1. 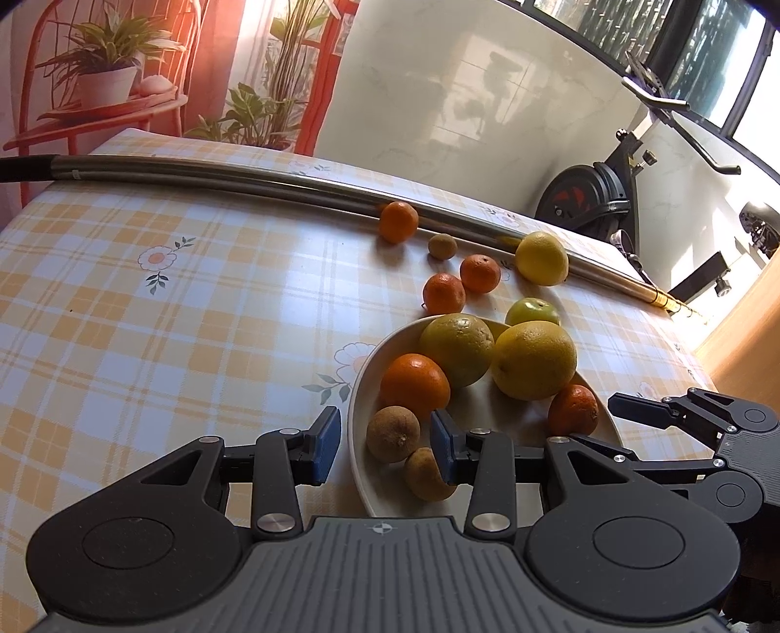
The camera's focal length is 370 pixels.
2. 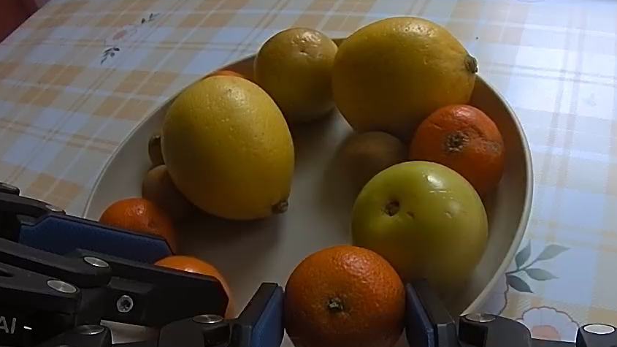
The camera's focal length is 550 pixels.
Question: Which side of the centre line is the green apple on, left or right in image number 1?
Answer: right

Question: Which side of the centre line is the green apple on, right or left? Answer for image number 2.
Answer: right

